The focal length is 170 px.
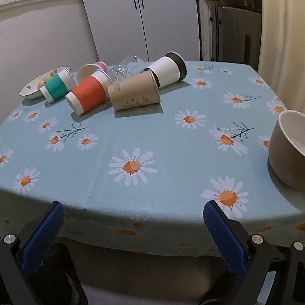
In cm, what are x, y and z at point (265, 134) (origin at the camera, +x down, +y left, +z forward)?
(-3.1, -19.8, 25.4)

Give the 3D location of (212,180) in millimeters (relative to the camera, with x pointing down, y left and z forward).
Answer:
(35, -77, 209)

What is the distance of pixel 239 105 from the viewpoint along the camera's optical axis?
31.4 cm

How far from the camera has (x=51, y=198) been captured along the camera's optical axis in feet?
0.681

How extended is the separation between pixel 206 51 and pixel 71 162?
4.957ft

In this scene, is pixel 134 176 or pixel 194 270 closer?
pixel 134 176

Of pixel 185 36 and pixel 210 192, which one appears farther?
pixel 185 36

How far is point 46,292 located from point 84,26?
1.826 m

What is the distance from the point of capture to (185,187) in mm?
206

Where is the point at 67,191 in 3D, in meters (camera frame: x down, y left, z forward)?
(0.054, 0.118, 0.215)

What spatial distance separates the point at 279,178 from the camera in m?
0.185

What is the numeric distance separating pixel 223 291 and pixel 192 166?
42.7 centimetres

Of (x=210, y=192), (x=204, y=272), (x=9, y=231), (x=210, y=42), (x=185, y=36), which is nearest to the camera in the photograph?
(x=210, y=192)

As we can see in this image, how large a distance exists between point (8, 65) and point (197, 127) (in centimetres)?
94.5

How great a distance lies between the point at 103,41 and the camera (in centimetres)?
137.7

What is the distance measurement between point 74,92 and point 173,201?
27.3 centimetres

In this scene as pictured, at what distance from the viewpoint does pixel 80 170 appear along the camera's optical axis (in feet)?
0.785

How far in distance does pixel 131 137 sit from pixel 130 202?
11.6 centimetres

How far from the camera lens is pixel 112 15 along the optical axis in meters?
1.183

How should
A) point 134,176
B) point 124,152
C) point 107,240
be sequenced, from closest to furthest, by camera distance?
point 134,176 → point 124,152 → point 107,240

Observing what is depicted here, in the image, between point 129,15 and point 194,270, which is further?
point 129,15

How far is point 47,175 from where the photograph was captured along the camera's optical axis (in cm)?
23.8

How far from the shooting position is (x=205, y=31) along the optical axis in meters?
1.173
